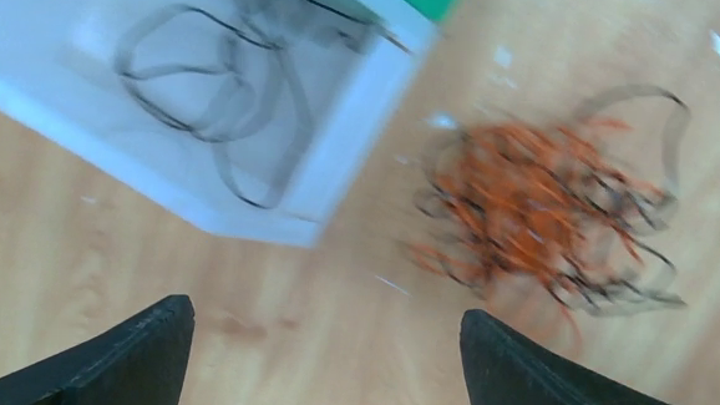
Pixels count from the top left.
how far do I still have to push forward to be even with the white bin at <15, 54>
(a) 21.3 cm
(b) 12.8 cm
b
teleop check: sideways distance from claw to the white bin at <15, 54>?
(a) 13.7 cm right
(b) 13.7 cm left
b
